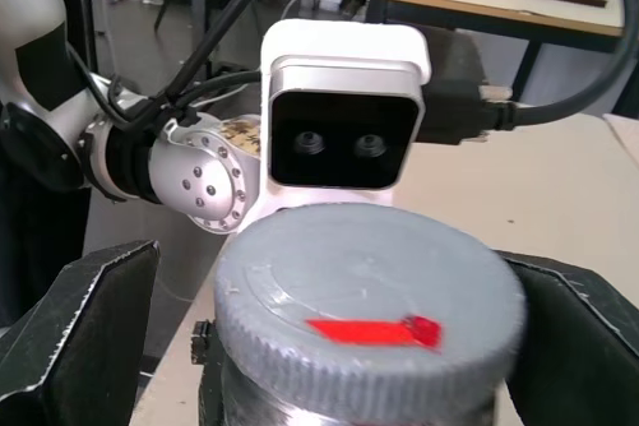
Do you think the round ribbed grey screw lid is too wide for the gripper fingers if they open to 2.2 cm? Return JSON.
=> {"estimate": true}
i want the round ribbed grey screw lid at pixel x=359, y=264 where the red strip at pixel x=415, y=329 is. how far left/right, up/down and forward/back in camera terms? [cm] Use signs: + is right and up and forward. Return JSON.
=> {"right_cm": 0.6, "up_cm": -0.8, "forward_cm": -1.2}
